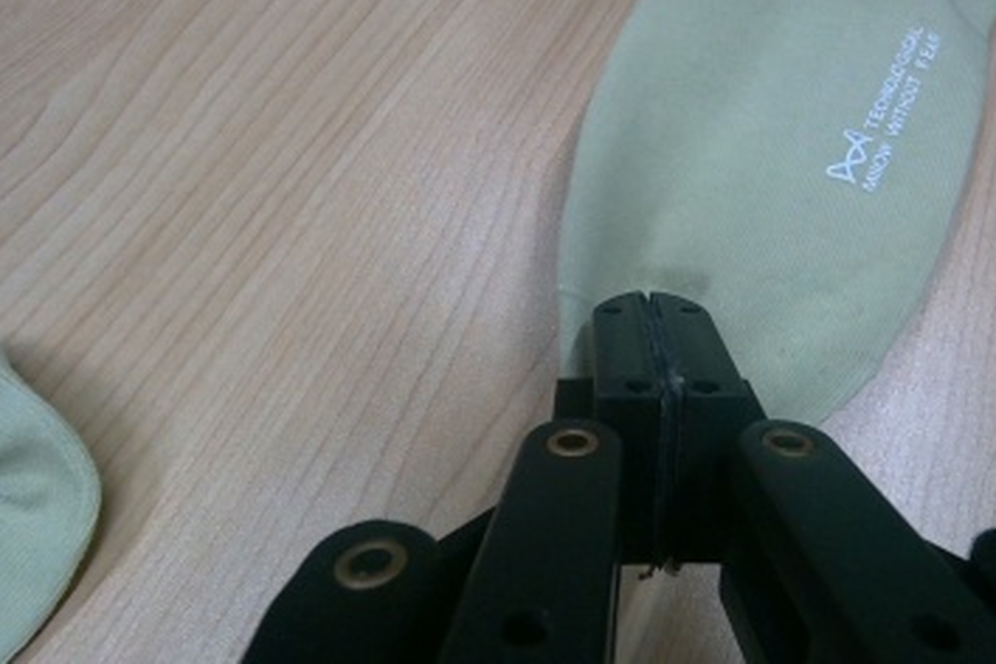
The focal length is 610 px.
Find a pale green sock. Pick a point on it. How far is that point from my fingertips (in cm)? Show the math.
Where the fingertips would meet: pixel (643, 361), depth ≈ 11.2 cm
Pale green sock: pixel (780, 130), depth ≈ 11.0 cm
Forward = object depth − fingertip depth = 11.0 − 11.2 = -0.2 cm
Right of the fingertips ≈ 2.5 cm
Down from the fingertips ≈ -4.2 cm
Total distance = √(forward² + right² + down²) = √((-0.2)² + 2.5² + (-4.2)²) = 4.9 cm
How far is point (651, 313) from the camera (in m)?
0.094
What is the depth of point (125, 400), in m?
0.113
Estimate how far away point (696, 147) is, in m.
0.111
